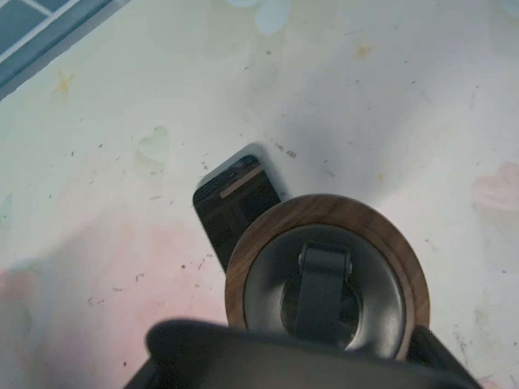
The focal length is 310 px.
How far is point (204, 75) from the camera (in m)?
0.303
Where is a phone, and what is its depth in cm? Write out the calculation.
Location: (239, 194)
Edges: (205, 232), (272, 186)
Span in pixels = sqrt((272 - 205)^2 + (232 - 186)^2) = 81 px
Actual span ≈ 6.9 cm
Depth = focal length * actual span / span in pixels = 310 * 6.9 / 81 = 26.4 cm
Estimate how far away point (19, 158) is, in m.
0.341
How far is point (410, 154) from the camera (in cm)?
24.9
